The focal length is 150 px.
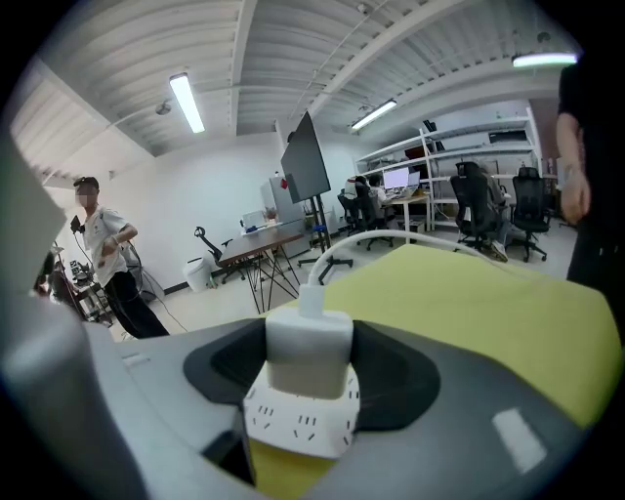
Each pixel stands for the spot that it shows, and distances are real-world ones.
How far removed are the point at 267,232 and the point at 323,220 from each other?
691mm

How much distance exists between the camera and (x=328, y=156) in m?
3.186

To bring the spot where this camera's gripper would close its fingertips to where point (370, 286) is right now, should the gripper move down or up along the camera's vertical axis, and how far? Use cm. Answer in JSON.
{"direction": "down", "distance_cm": 2.9}

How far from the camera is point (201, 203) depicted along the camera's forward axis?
231.7 centimetres

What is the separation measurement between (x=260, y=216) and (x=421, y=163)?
3324 mm

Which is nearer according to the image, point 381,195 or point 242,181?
point 381,195

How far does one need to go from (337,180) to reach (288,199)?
5.109 feet

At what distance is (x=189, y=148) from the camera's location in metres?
2.002

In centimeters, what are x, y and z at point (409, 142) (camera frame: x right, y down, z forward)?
(186.8, -205.2, 217.5)

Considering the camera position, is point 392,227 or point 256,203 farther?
point 256,203

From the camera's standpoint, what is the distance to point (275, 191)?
7.767 ft

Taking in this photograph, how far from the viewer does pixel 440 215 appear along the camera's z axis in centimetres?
234.2

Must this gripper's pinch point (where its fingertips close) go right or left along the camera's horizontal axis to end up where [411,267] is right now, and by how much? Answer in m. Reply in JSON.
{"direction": "right", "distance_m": 0.250}

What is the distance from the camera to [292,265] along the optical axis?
240.6cm

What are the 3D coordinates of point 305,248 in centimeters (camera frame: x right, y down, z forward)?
(-15.3, 0.4, 296.2)

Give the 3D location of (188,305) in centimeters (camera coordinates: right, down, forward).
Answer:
(-188.8, 86.9, 177.9)

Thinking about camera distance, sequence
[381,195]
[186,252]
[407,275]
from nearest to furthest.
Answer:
[407,275], [381,195], [186,252]

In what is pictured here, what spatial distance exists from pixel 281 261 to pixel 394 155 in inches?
159.25

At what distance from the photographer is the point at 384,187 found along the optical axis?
277.5 cm

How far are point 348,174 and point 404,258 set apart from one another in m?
3.704

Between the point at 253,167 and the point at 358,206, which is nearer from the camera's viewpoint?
the point at 358,206

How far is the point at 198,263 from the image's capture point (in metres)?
2.163

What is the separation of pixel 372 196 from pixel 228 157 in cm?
272.7

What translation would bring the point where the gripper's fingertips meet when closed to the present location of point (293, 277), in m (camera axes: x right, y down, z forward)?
(-0.257, 0.351, 1.876)

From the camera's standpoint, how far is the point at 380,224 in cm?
221.0

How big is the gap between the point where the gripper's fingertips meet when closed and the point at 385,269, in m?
0.306

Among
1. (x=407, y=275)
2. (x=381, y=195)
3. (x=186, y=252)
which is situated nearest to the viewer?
(x=407, y=275)
